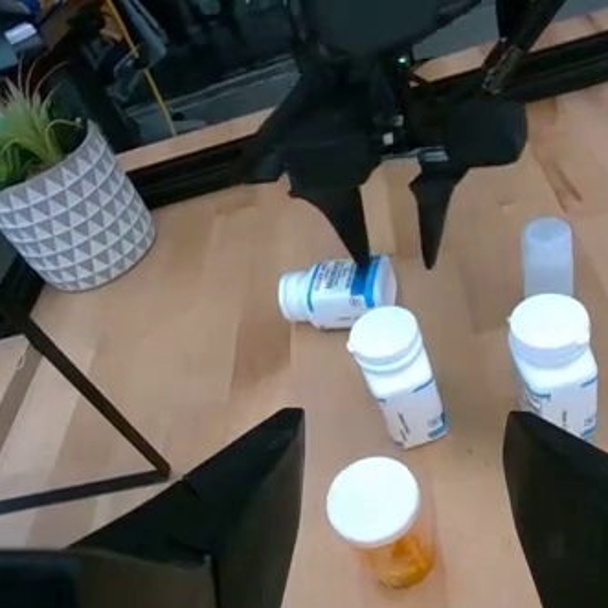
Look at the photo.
Q1. If a robot asked for the item further left, in the camera's view, chose wrongly, which did it take, the white cap located at x=371, y=504 or the white bottle located at x=555, y=364?
A1. The white bottle

Q2. Sweeping a vertical line from the image's left edge toward its right, would it reach the white bottle located at x=555, y=364 before the white cap located at x=371, y=504?
A2. No

